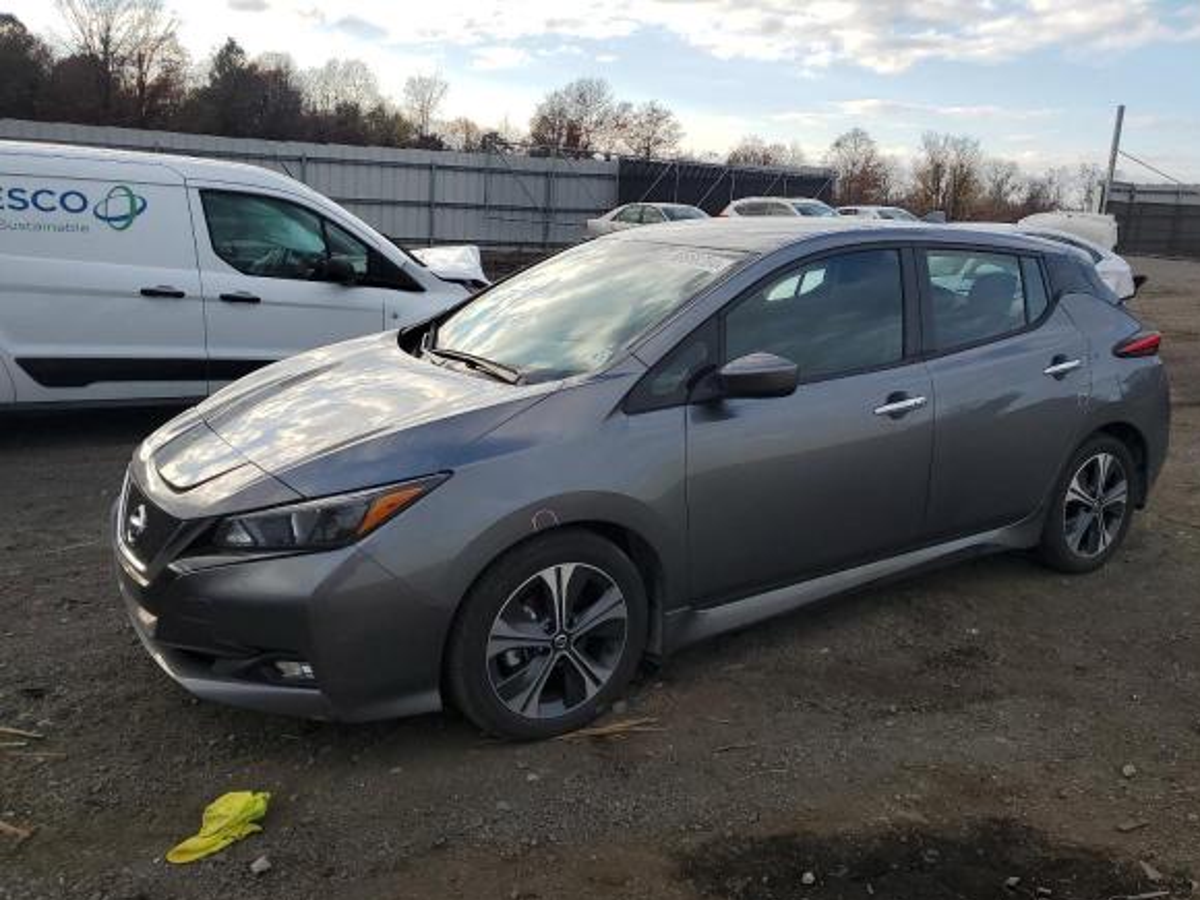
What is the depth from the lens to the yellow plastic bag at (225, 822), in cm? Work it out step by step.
Edge pixels: (166, 854), (271, 798)
Actual size across the line of sight: about 33.1 cm
Apparent size = sqrt((271 - 166)^2 + (854 - 798)^2) = 119 px
Focal length: about 1120 px
Distance from the camera = focal length * actual size / apparent size = 1120 * 33.1 / 119 = 311.5 cm
